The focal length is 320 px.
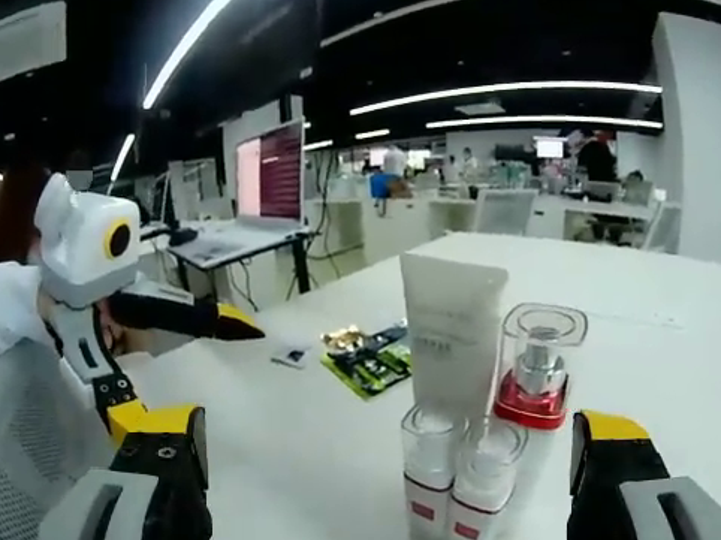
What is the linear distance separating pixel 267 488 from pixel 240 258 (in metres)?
0.44

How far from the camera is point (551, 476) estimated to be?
0.603ft

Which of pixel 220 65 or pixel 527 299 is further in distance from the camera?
pixel 220 65

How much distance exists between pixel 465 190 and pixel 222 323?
279.9 cm

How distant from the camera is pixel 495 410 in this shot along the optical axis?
0.13 metres

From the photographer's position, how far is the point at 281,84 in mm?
521

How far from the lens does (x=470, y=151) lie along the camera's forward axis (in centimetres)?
486.5

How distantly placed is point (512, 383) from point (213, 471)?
0.27 meters

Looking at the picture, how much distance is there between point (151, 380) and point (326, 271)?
3.05m

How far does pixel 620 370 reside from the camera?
0.924 ft

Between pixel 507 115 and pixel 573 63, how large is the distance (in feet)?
5.33

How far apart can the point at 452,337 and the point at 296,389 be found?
0.27 meters

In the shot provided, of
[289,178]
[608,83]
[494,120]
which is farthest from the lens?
[494,120]

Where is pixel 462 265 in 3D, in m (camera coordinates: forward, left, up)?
(0.142, -0.048, 0.002)

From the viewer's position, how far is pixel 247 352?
0.45 metres

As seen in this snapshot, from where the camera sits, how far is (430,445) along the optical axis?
12.7cm

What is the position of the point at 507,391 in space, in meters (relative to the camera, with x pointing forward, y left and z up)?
(0.130, -0.068, -0.058)

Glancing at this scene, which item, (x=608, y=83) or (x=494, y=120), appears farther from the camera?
(x=494, y=120)

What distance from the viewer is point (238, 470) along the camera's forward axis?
23.5 cm

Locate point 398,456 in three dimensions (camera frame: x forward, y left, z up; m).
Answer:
(0.244, -0.030, -0.167)

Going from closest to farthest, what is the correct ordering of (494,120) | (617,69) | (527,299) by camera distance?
(527,299), (617,69), (494,120)

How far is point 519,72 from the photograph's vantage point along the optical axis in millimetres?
3527
